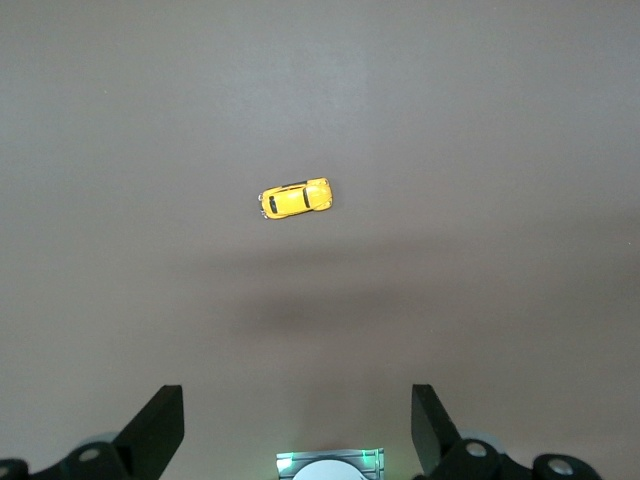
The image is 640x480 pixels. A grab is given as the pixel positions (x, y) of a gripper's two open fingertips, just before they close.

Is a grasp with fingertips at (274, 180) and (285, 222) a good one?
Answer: Yes

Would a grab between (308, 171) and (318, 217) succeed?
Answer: Yes

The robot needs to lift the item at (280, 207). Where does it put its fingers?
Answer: [[292, 177], [301, 217]]

